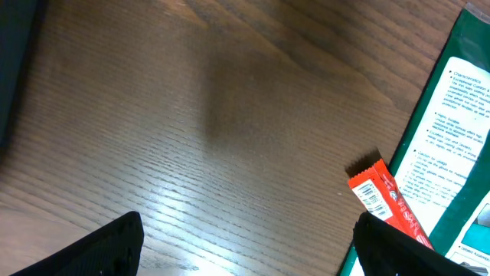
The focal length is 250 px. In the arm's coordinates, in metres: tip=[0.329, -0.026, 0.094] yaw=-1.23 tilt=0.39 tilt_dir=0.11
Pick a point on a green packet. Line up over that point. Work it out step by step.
Green packet: pixel (439, 165)
Where the gripper would land: (234, 171)
Error right in the image ≈ 0.161 m
Error up in the image ≈ 0.005 m
Image right, in the arm's axes = (cos(yaw), sin(yaw)) = (cos(-1.23), sin(-1.23)) = (0.334, -0.942)
Image up, in the arm's axes = (-sin(yaw), cos(yaw)) = (0.942, 0.334)
Move = error right × image right + error up × image up = 0.161 × (0.334, -0.942) + 0.005 × (0.942, 0.334) = (0.058, -0.150) m
Target = tip + move = (0.329, -0.026) + (0.058, -0.150) = (0.387, -0.176) m
Distance to move = √(0.058² + (-0.150)²) = 0.161 m
Lined up before the move (within 0.02 m)? 0.161 ≥ 0.02, so no
